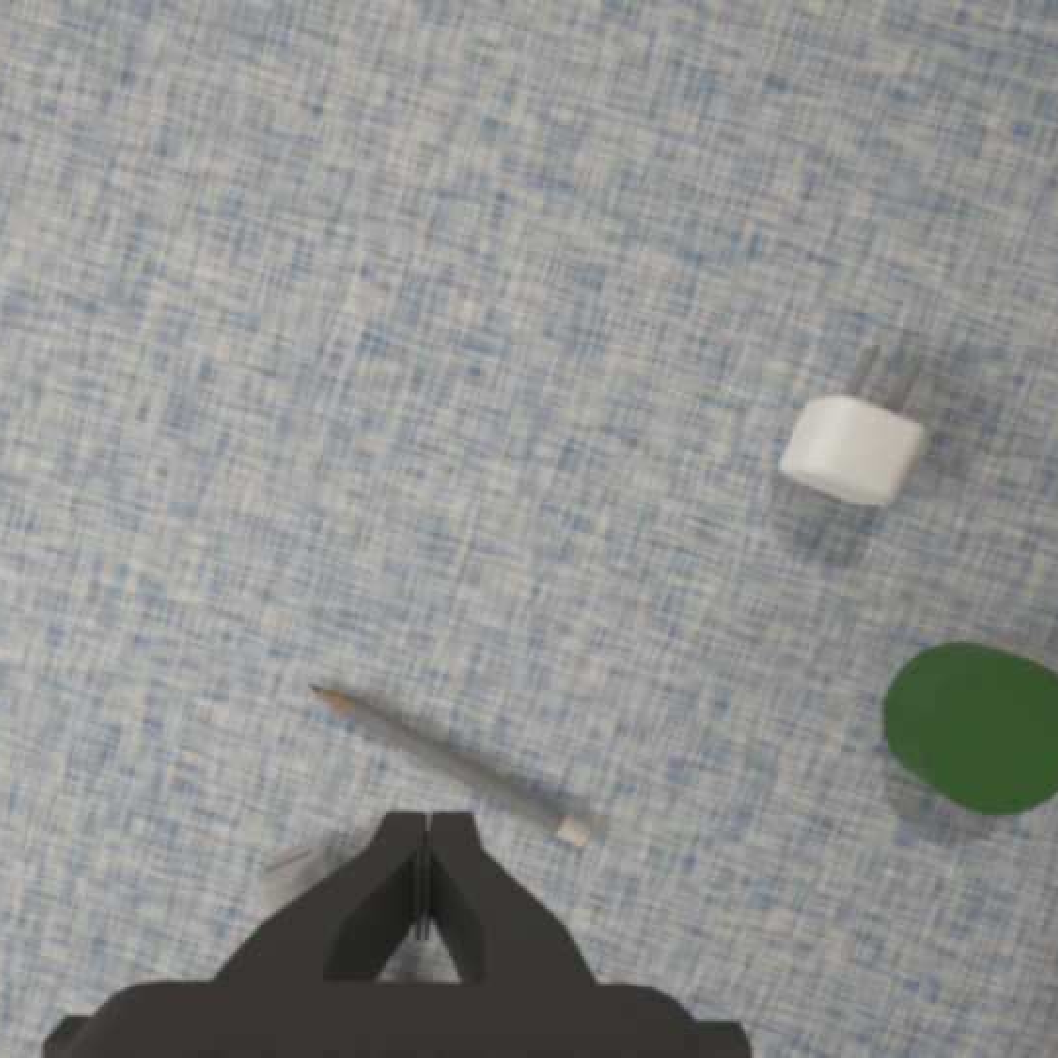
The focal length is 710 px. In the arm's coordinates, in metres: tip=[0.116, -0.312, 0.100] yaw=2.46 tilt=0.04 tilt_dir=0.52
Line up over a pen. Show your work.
Pen: pixel (457, 767)
Where the gripper would land: (445, 735)
Error right in the image ≈ 0.004 m
Error up in the image ≈ -0.007 m
Image right, in the arm's axes = (cos(yaw), sin(yaw)) = (cos(2.46), sin(2.46)) = (-0.777, 0.630)
Image up, in the arm's axes = (-sin(yaw), cos(yaw)) = (-0.630, -0.777)
Move = error right × image right + error up × image up = 0.004 × (-0.777, 0.630) + (-0.007) × (-0.630, -0.777) = (0.001, 0.008) m
New position = tip + move = (0.116, -0.312) + (0.001, 0.008) = (0.117, -0.304) m
Length of the move = √(0.001² + 0.008²) = 0.008 m
Lined up before moving (within 0.02 m)? 0.008 < 0.02, so yes
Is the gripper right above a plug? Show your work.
Plug: pixel (857, 441)
Where the gripper would land: (445, 735)
Error right in the image ≈ 0.113 m
Error up in the image ≈ 0.091 m
Image right, in the arm's axes = (cos(yaw), sin(yaw)) = (cos(2.46), sin(2.46)) = (-0.777, 0.630)
Image up, in the arm's axes = (-sin(yaw), cos(yaw)) = (-0.630, -0.777)
Move = error right × image right + error up × image up = 0.113 × (-0.777, 0.630) + 0.091 × (-0.630, -0.777) = (-0.145, 0.000) m
New position = tip + move = (0.116, -0.312) + (-0.145, 0.000) = (-0.029, -0.312) m
Length of the move = √((-0.145)² + 0.000²) = 0.145 m
Lined up (within 0.02 m)? 0.145 ≥ 0.02, so no
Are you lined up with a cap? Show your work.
Cap: pixel (984, 727)
Where the gripper would land: (445, 735)
Error right in the image ≈ 0.155 m
Error up in the image ≈ 0.011 m
Image right, in the arm's axes = (cos(yaw), sin(yaw)) = (cos(2.46), sin(2.46)) = (-0.777, 0.630)
Image up, in the arm's axes = (-sin(yaw), cos(yaw)) = (-0.630, -0.777)
Move = error right × image right + error up × image up = 0.155 × (-0.777, 0.630) + 0.011 × (-0.630, -0.777) = (-0.127, 0.089) m
New position = tip + move = (0.116, -0.312) + (-0.127, 0.089) = (-0.011, -0.223) m
Length of the move = √((-0.127)² + 0.089²) = 0.155 m
Lined up (within 0.02 m)? 0.155 ≥ 0.02, so no
